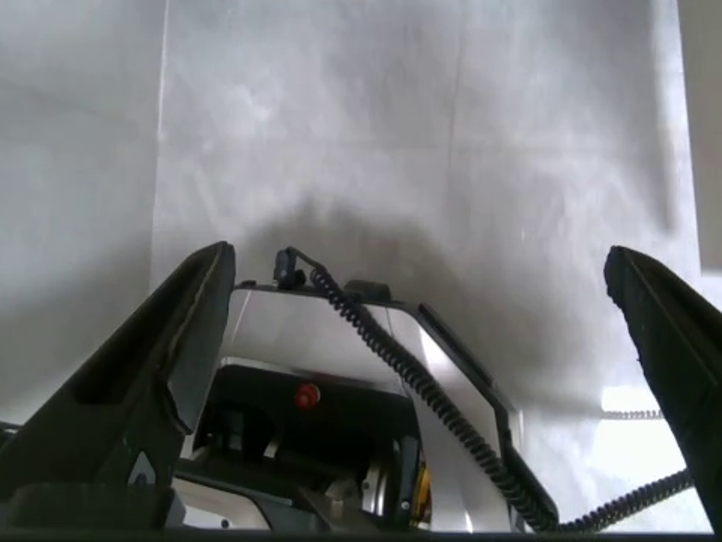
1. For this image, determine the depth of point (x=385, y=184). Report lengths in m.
About 0.80 metres
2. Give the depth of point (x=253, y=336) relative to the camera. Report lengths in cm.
About 59 centimetres
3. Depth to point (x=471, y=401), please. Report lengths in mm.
About 525 millimetres
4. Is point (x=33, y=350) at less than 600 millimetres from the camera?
No
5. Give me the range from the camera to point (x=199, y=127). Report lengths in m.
About 0.92 metres
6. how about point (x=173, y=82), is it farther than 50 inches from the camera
No
